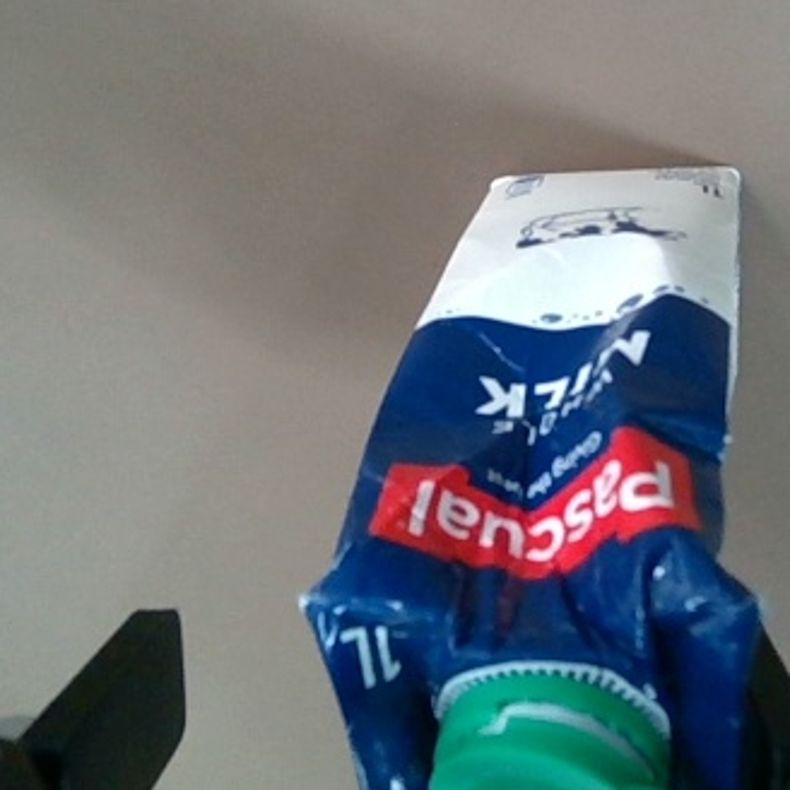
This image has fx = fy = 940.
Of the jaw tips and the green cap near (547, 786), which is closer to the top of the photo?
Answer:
The jaw tips.
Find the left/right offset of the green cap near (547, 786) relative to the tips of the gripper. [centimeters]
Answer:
Right 1.4 cm.
